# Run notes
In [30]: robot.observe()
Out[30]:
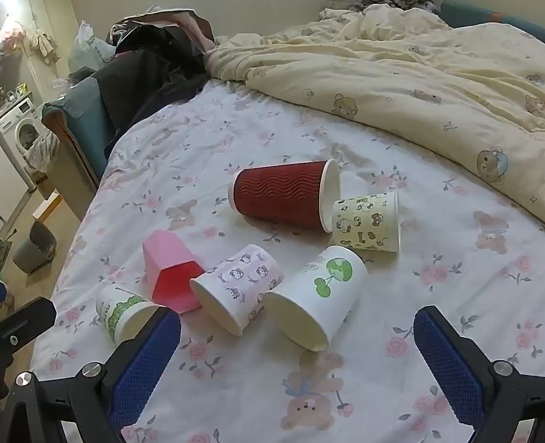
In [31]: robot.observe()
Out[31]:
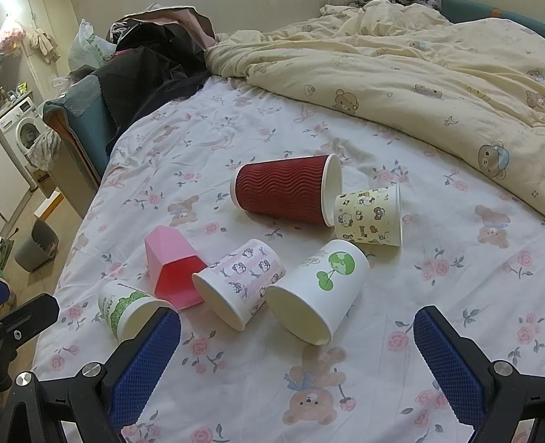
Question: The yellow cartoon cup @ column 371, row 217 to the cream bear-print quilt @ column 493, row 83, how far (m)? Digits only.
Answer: 0.470

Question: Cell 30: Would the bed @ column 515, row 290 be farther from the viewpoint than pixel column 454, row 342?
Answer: yes

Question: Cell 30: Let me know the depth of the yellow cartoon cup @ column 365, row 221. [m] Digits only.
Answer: 0.276

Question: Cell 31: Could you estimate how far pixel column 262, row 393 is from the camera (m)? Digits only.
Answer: 0.217

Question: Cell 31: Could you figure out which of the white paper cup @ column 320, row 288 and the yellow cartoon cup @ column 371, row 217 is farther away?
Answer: yellow cartoon cup

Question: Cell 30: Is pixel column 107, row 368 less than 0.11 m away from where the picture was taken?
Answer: yes

